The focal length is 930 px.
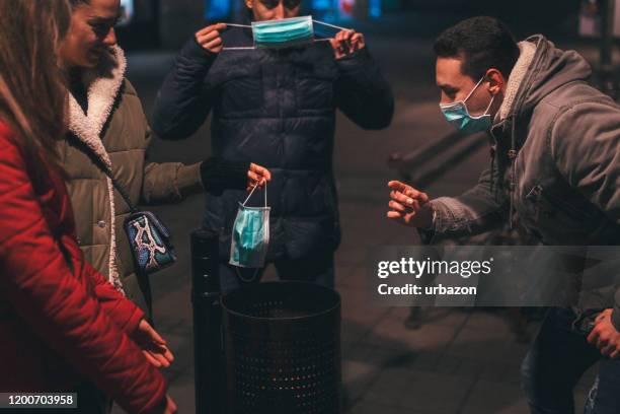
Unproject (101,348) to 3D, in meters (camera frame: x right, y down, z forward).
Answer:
(-0.50, 0.34, 2.24)

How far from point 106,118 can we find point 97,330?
121 centimetres

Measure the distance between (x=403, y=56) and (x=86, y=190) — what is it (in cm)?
2071

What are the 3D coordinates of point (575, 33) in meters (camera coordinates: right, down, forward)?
(8.78, -5.70, 30.67)

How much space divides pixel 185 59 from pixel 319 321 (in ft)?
5.04

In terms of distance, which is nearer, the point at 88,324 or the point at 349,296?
the point at 88,324

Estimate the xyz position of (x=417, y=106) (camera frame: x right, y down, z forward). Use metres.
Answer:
(1.77, -1.65, 15.23)

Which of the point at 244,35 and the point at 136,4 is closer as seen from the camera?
the point at 244,35

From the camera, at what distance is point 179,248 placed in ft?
25.1

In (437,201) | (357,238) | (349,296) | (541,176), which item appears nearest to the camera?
(541,176)

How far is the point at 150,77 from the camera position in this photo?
1866cm

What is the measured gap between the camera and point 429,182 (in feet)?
20.1

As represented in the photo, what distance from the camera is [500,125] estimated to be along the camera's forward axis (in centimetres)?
324

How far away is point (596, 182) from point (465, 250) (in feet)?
10.00

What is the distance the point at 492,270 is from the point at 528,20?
32101mm

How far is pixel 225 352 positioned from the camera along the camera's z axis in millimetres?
3512

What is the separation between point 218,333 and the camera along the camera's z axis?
12.3 ft

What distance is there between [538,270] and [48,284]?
190cm

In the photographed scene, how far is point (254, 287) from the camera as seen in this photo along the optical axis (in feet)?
11.7

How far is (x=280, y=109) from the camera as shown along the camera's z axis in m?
4.09

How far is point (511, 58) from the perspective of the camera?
3256 mm

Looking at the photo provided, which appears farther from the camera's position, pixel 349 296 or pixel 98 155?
pixel 349 296

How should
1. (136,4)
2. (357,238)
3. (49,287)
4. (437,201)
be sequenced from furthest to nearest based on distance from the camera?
(136,4) > (357,238) > (437,201) > (49,287)
